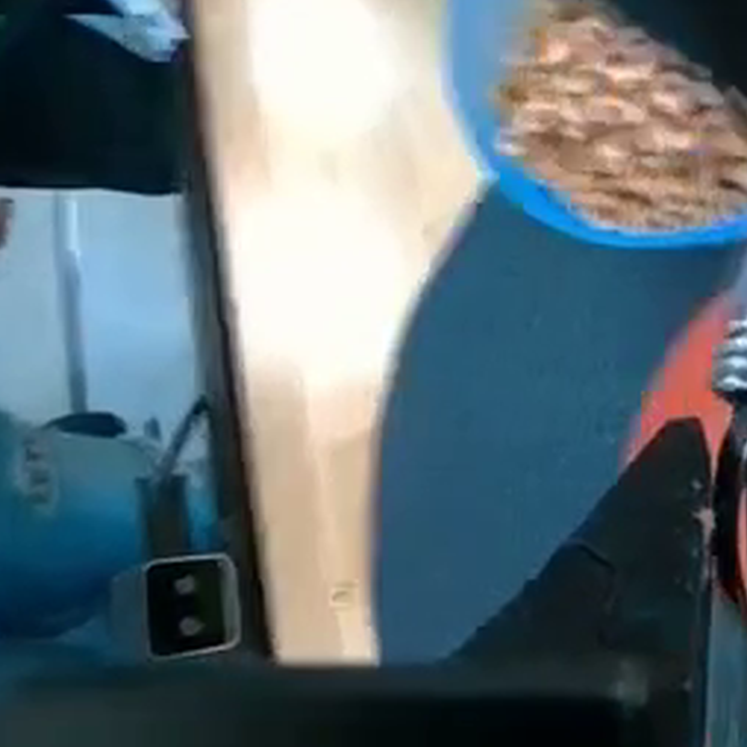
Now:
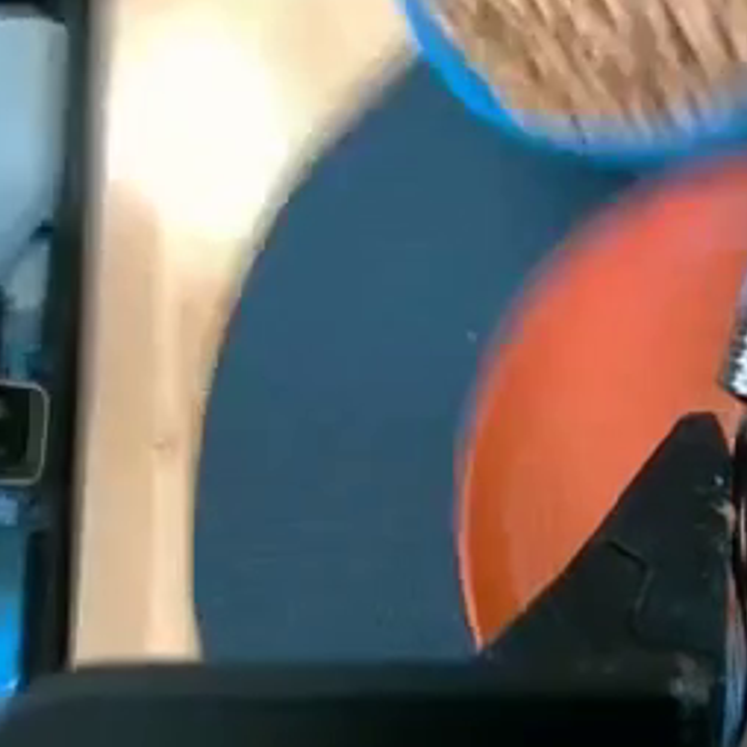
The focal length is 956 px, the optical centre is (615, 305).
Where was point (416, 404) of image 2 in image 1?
[563, 516]
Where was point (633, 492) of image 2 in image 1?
on the gripper
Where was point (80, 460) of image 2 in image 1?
[271, 615]
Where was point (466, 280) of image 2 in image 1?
[587, 388]
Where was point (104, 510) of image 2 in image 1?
hidden
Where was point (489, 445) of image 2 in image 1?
hidden
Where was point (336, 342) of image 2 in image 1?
[478, 468]
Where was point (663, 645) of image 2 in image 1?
on the gripper
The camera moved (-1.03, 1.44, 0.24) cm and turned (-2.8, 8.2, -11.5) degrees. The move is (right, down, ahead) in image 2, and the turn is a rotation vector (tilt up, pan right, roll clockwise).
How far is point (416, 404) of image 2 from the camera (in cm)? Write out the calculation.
Match in image 1: (563, 516)
Lens distortion: small
With the camera's turn undone = (563, 516) rotated by (2.8, -8.2, 11.5) degrees = (389, 443)
Disparity in y = 443 − 404 = 39 px
Pixels from centre = 443 − 305 = 138 px
Depth = (focal length × move down − pixels from centre × move ahead) ÷ disparity = (956 × 1.44 − 138 × 0.24) ÷ 39 = (1376.64 − 33.12) ÷ 39 = 1343.52 ÷ 39 = 34.4 cm
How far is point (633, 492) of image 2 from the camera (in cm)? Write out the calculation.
Match in image 1: it moves with the camera, so can't triangulate
Estimated depth ≈ 8.4 cm
